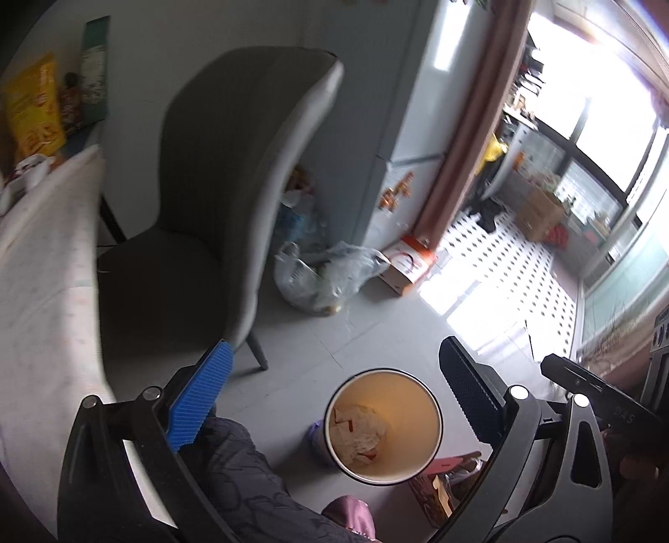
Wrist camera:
### Estimate how far from the lens the grey chair at [226, 188] is. I need it in cm.
The camera is separated from the grey chair at [226, 188] by 42.5 cm.

### Distance from the round cream waste bin at [383, 424] to the grey chair at [226, 188]? I need it in cm.
A string stretched from the grey chair at [226, 188] to the round cream waste bin at [383, 424] would measure 68.1 cm.

### Who's closer to the camera, the round cream waste bin at [383, 424] or the spot at pixel [539, 264]?
Between the round cream waste bin at [383, 424] and the spot at pixel [539, 264], the lens is nearest to the round cream waste bin at [383, 424].

### closer to camera: the spot at pixel [211, 159] or the spot at pixel [413, 76]?
Comparing the spot at pixel [211, 159] and the spot at pixel [413, 76], the smaller distance from the camera belongs to the spot at pixel [211, 159].

### In this picture, how far from the camera is the spot at pixel [406, 348]? I need it in cm.
From the lens, the spot at pixel [406, 348] is about 97.4 cm away.

